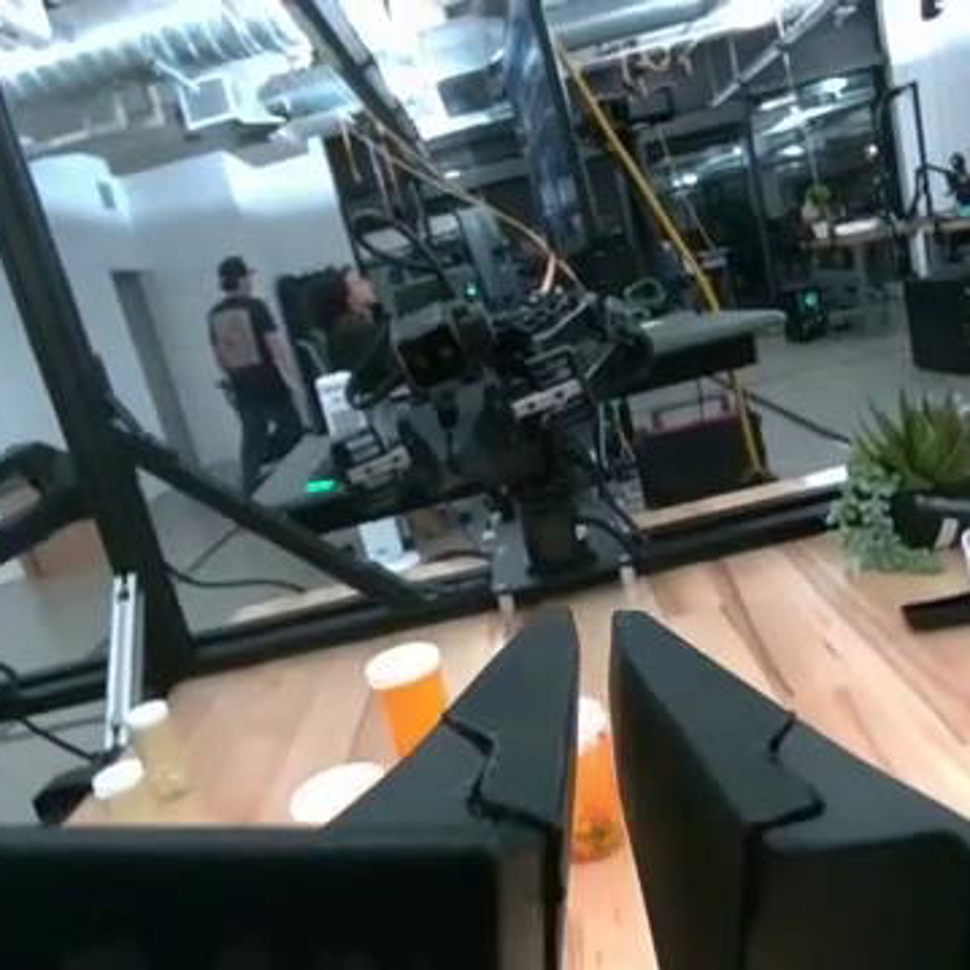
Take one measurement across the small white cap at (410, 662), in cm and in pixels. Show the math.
True span ≈ 4.5 cm
Edge pixels: (366, 677), (438, 653)
Span in pixels = √((438 − 366)² + (677 − 653)²) = 76 px
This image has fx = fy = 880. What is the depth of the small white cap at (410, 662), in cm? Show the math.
Distance = focal length × true span / span in pixels = 880 × 4.5 / 76 = 52.1 cm
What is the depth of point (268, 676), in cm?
74.3
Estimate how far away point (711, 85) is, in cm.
498.6
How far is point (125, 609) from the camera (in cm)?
74.1
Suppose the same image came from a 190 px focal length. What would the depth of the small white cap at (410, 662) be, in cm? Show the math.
Distance = focal length × true span / span in pixels = 190 × 4.5 / 76 = 11.2 cm
